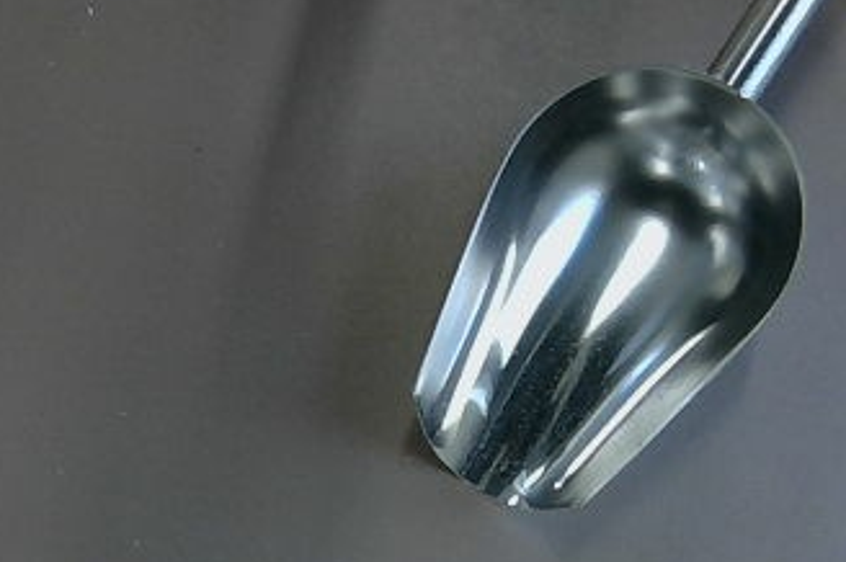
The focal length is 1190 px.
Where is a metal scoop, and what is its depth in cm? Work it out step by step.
Pixel: (638, 228)
Endpoints: (599, 81), (789, 270)
Size in pixels = √((789 - 599)² + (270 - 81)²) = 268 px
Physical size ≈ 8.5 cm
Distance from the camera = focal length × physical size / size in pixels = 1190 × 8.5 / 268 = 37.7 cm
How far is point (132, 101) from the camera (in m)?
0.423
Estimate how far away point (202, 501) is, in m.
0.404
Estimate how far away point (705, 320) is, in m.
0.383
